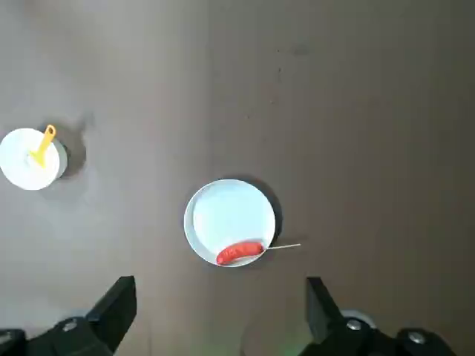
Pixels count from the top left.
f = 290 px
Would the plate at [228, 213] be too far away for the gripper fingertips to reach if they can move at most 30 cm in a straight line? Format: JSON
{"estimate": true}

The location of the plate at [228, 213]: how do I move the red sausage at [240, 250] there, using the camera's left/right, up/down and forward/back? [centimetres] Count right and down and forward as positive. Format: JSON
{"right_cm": -2.4, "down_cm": -7.3, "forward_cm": 1.3}

